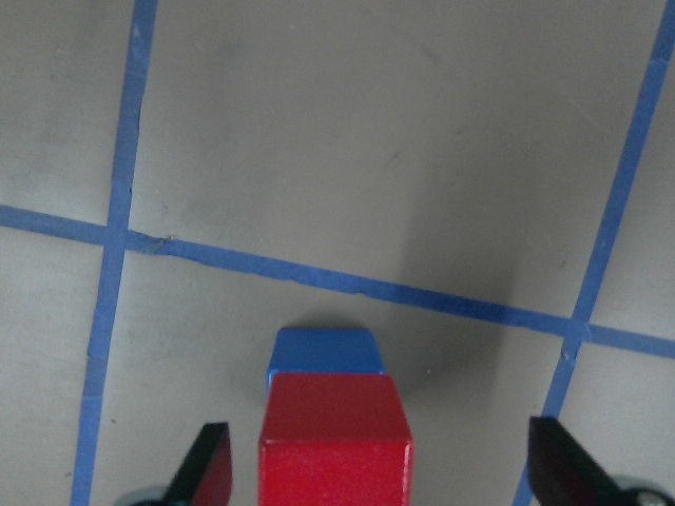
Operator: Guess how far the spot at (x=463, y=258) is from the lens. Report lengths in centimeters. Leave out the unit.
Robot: 24.5
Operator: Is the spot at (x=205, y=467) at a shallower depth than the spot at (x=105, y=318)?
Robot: Yes
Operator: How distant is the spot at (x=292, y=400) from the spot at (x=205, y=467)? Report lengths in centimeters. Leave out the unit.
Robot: 6.2
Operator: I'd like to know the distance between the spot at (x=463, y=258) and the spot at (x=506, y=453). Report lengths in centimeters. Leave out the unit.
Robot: 11.2
